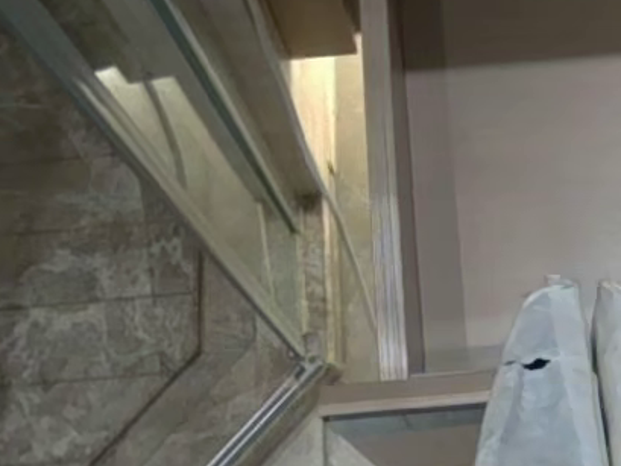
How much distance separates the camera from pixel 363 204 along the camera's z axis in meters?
0.982

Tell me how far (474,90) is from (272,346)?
322 mm

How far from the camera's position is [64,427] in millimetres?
962

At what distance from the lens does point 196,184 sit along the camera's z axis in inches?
26.96

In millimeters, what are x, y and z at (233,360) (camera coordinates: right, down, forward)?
(-73, 123, 955)

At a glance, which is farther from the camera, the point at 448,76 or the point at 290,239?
the point at 290,239

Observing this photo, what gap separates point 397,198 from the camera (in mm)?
616

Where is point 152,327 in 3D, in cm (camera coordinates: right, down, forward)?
(-15.0, 9.4, 99.0)

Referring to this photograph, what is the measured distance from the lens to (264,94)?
0.805m

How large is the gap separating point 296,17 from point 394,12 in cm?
11.1

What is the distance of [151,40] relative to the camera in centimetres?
63.5

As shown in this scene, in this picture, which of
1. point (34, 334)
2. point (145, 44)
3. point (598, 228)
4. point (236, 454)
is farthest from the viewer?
point (34, 334)

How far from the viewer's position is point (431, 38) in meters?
0.791

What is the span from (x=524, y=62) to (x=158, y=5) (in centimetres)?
28.2

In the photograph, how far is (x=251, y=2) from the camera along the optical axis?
0.693 metres

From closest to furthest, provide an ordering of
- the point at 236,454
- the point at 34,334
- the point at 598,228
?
the point at 598,228 < the point at 236,454 < the point at 34,334

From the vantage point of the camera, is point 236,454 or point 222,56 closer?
point 222,56

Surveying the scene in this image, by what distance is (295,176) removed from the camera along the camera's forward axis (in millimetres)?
944

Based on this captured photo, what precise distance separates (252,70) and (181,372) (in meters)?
0.331

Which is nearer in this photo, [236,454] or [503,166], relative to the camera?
[503,166]

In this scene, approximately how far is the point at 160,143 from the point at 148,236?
411 millimetres

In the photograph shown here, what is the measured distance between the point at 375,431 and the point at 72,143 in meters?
0.650

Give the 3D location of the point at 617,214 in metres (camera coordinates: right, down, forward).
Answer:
(0.225, -0.014, 0.712)
